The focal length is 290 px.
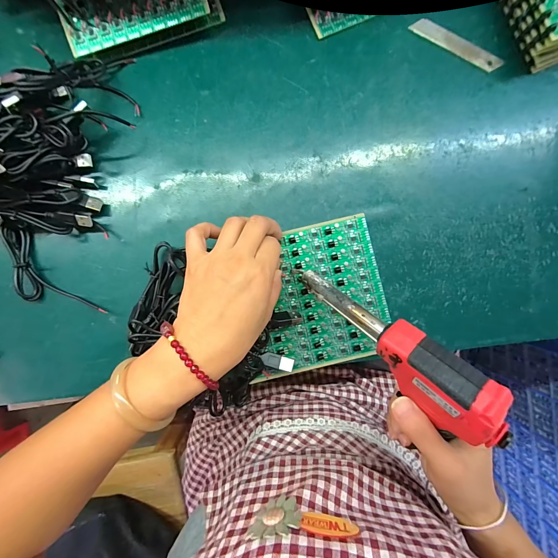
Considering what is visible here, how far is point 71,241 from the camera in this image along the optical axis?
11.90 inches

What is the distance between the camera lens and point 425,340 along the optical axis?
0.203 metres

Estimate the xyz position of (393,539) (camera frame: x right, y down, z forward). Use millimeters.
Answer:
(76, 173, 191)

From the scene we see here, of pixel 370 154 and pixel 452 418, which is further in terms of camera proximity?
pixel 370 154

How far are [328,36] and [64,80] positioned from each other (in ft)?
0.858

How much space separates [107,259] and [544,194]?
17.96 inches

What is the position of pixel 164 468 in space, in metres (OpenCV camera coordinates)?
(-0.204, 0.336, 0.510)

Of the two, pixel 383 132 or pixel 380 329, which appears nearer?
pixel 380 329

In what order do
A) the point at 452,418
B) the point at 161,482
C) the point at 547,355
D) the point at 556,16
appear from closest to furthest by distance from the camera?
the point at 452,418 → the point at 556,16 → the point at 161,482 → the point at 547,355

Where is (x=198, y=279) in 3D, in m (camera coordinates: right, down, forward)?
(-0.064, 0.001, 0.230)

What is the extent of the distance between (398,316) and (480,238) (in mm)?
117

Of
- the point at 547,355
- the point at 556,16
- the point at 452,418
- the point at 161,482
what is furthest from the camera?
the point at 547,355

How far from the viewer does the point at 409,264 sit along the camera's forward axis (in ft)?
0.975

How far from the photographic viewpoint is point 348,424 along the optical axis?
32.7 cm

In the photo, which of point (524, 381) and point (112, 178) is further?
point (524, 381)

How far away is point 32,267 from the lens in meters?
0.295

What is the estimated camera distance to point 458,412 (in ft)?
0.608

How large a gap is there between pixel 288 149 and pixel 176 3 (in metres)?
0.172

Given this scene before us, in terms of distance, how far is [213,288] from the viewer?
22.2 centimetres

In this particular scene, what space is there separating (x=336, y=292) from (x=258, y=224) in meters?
0.088

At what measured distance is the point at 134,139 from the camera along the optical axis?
30.3 centimetres

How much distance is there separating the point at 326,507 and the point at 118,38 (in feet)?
1.502

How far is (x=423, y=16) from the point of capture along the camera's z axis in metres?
0.300
